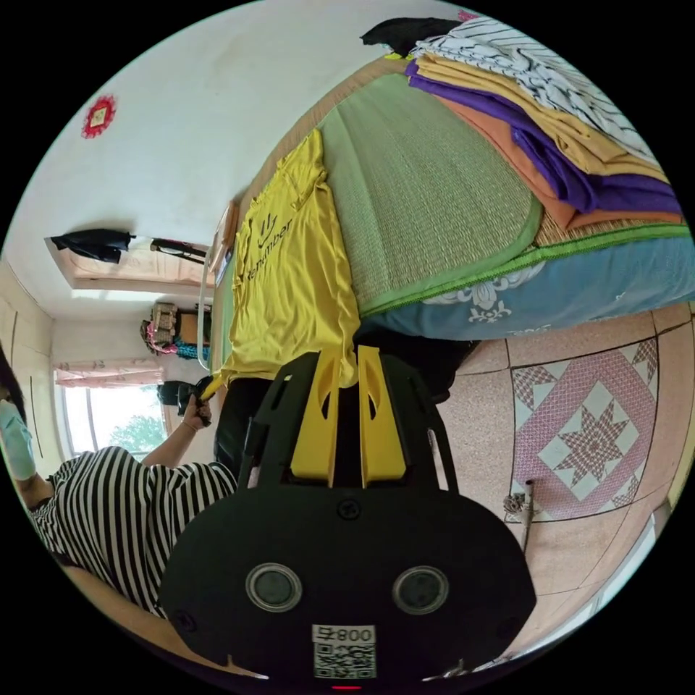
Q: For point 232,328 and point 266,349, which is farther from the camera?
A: point 232,328
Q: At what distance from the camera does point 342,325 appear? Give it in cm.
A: 28.6
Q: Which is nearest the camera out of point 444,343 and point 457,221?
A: point 457,221
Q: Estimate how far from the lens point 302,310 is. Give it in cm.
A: 38.6
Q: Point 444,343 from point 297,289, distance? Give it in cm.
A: 34.0
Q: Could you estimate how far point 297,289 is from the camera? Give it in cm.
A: 39.8
